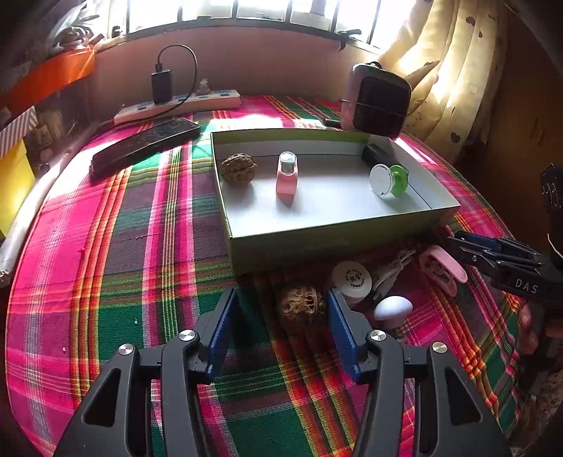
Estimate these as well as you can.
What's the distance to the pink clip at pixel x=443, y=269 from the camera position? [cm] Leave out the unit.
14.5
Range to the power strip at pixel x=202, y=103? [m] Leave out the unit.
0.330
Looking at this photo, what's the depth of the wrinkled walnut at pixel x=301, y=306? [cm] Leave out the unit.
10.7
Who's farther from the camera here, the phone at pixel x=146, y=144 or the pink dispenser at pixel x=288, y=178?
phone
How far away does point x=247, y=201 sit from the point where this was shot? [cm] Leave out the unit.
18.0
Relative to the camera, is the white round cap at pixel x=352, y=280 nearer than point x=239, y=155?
Yes
